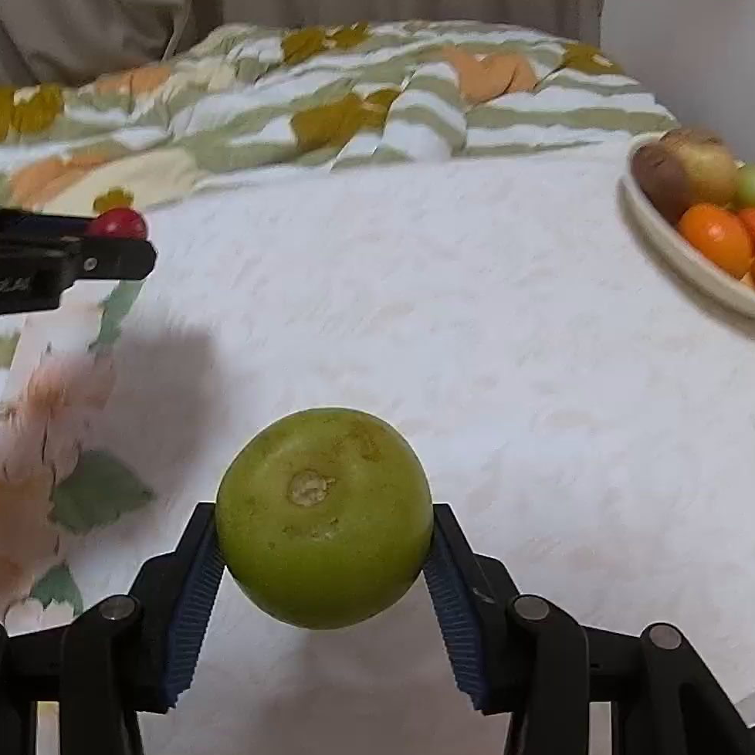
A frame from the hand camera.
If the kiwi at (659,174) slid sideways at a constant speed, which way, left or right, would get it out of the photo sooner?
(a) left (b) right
(b)
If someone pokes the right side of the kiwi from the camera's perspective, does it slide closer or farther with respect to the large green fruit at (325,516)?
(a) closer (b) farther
(a)
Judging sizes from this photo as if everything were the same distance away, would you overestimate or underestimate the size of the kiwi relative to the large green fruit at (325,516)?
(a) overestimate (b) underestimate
(b)
